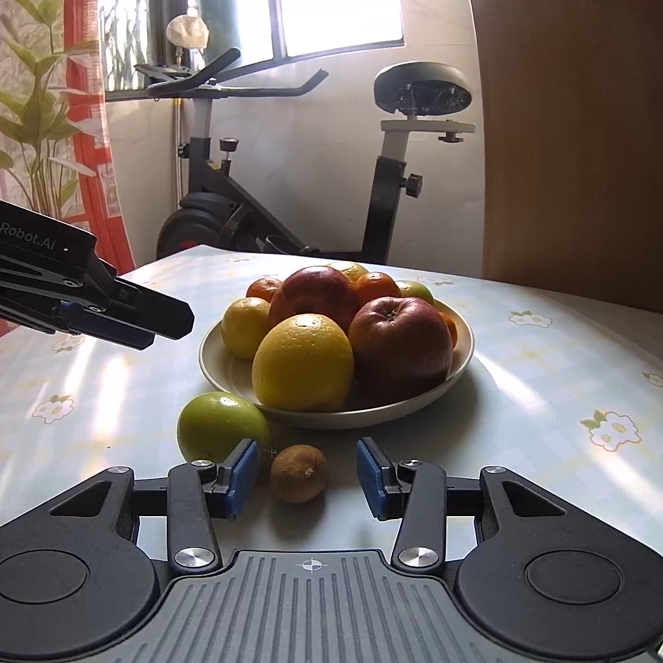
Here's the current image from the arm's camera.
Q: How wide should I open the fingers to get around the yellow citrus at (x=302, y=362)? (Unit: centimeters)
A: My estimate is 5.4 cm.
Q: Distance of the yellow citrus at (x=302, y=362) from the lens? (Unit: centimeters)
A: Its depth is about 19.5 cm.
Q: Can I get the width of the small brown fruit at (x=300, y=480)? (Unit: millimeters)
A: My estimate is 27 mm.
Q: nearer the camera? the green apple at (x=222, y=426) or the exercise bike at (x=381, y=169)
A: The green apple, by the look of it.
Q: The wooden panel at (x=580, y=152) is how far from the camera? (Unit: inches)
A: Maybe 12.4 in.
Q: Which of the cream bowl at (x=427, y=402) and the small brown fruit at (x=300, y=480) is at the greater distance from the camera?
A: The cream bowl is deeper.
